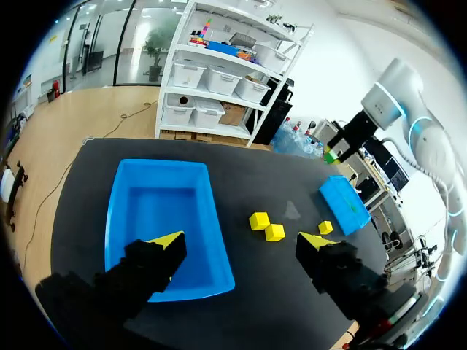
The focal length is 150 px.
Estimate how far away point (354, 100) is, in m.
2.235
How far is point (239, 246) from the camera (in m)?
0.287
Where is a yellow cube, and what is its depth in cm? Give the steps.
Location: (274, 231)
Edge pixels: (265, 232), (284, 232)
Size in pixels = 284 − 265 = 19 px
Physical size ≈ 4.0 cm
Distance from the camera = focal length × physical size ÷ size in pixels = 150 × 4.0 ÷ 19 = 31.6 cm
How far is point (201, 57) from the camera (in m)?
1.265
